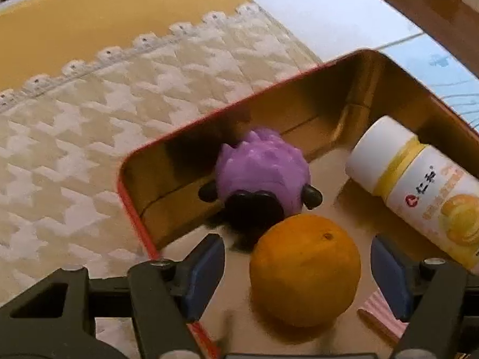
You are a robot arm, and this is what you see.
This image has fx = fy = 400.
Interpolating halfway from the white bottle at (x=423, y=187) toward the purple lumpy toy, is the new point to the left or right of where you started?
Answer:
left
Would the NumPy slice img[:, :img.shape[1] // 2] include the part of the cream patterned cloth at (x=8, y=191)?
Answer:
yes
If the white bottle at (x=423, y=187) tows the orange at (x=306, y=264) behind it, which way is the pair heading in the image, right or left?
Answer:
right
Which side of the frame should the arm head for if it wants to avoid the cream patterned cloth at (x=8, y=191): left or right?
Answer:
right
